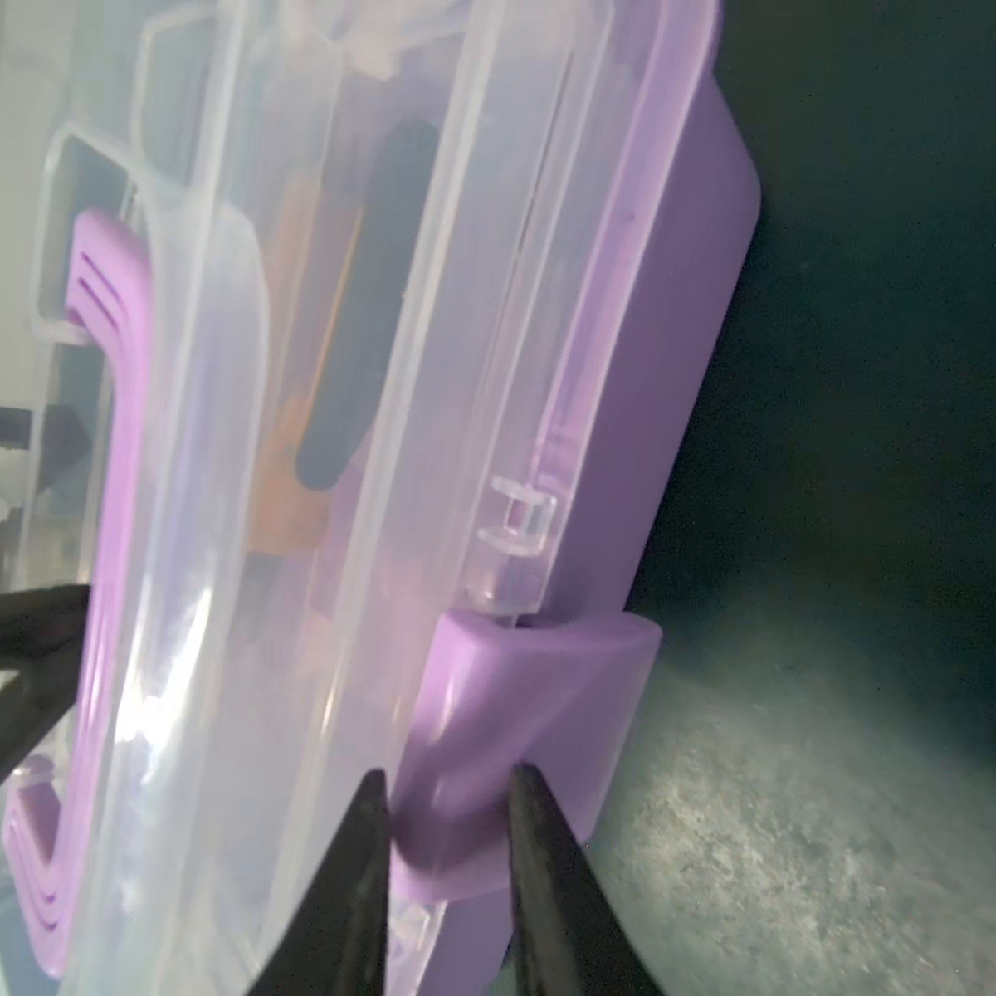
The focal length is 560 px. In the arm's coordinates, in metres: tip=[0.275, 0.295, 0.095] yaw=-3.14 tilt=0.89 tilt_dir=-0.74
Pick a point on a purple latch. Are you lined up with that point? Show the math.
Purple latch: at (524, 690)
Spot straight below the gripper: (428, 811)
Offset right in the picture: about 0.013 m
Offset up in the picture: about 0.019 m
Picture right, in the arm's axes = (cos(yaw), sin(yaw)) = (cos(-3.14), sin(-3.14)) = (-1.000, -0.002)
Picture up, in the arm's axes = (-sin(yaw), cos(yaw)) = (0.002, -1.000)
Move = offset right * picture right + offset up * picture up = 0.013 * (-1.000, -0.002) + 0.019 * (0.002, -1.000) = (-0.013, -0.019) m
Goal = tip + move = (0.275, 0.295) + (-0.013, -0.019) = (0.262, 0.276) m
Distance to move = sqrt((-0.013)^2 + (-0.019)^2) = 0.023 m
Lined up (within 0.02 m)? 0.023 >= 0.02, so no
